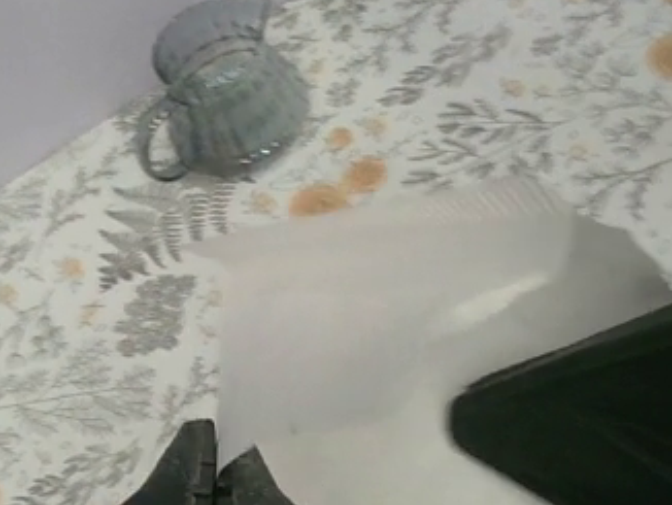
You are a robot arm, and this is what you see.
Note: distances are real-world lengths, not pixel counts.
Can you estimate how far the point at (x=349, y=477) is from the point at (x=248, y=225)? 47.0 centimetres
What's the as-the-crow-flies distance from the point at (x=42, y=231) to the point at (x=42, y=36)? 14.9 centimetres
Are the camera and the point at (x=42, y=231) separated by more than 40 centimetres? yes
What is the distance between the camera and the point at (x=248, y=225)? 58.9 centimetres
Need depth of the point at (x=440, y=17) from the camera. 63.9 centimetres
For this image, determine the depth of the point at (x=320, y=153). 60.6 centimetres
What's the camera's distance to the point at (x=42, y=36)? 57.0 centimetres
